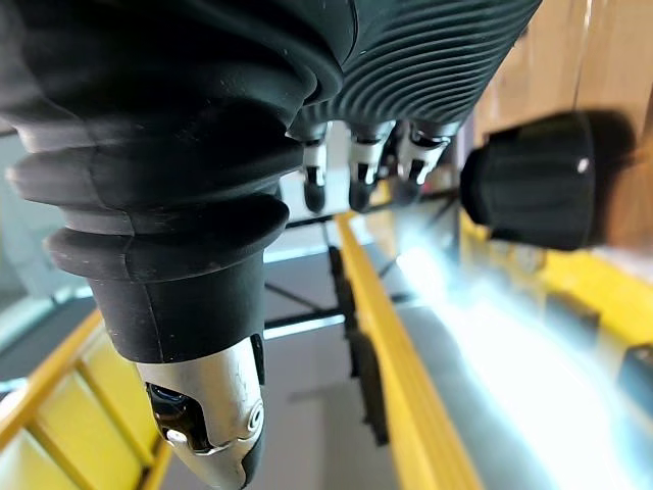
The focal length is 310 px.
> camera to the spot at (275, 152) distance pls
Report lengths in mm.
Approximately 62 mm
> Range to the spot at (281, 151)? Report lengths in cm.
Approximately 6.3 cm
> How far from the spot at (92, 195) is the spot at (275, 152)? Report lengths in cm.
Approximately 3.3 cm
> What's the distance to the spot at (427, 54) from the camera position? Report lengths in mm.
Approximately 82 mm
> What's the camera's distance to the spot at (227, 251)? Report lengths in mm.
Approximately 61 mm
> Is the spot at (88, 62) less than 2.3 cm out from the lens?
No
